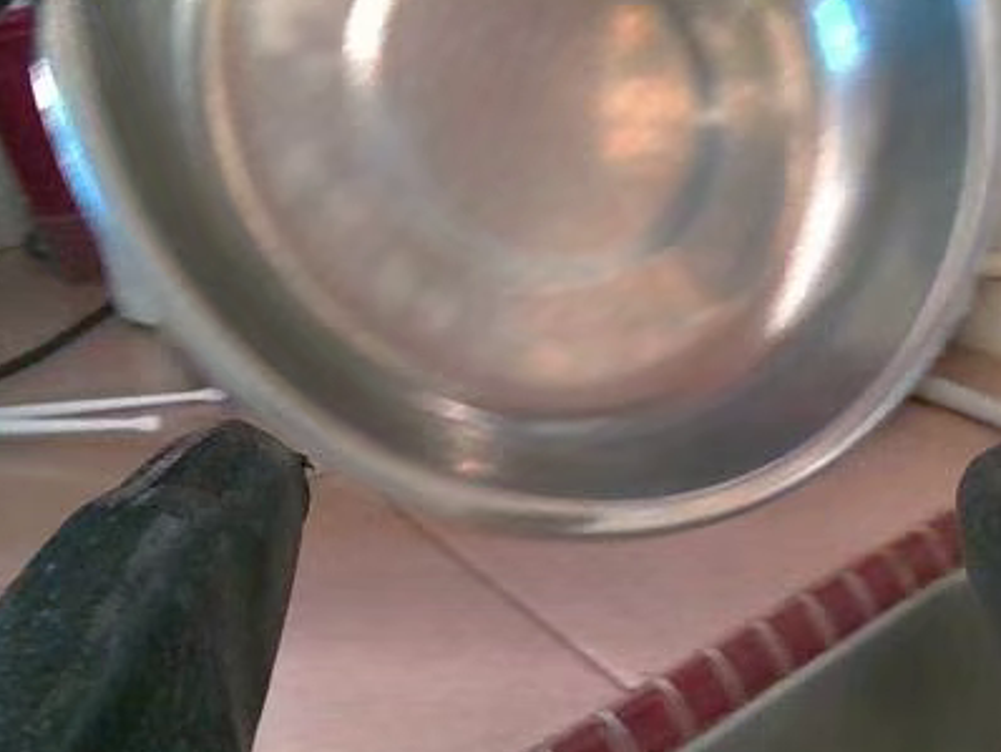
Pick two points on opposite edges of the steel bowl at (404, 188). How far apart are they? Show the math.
Physical size ≈ 15.7 cm
Opposite edges: (76, 188), (994, 188)
Size in the image = 994 − 76 = 918 px
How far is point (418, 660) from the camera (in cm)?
29.6
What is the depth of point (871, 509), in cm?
35.0
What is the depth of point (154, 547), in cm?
7.2
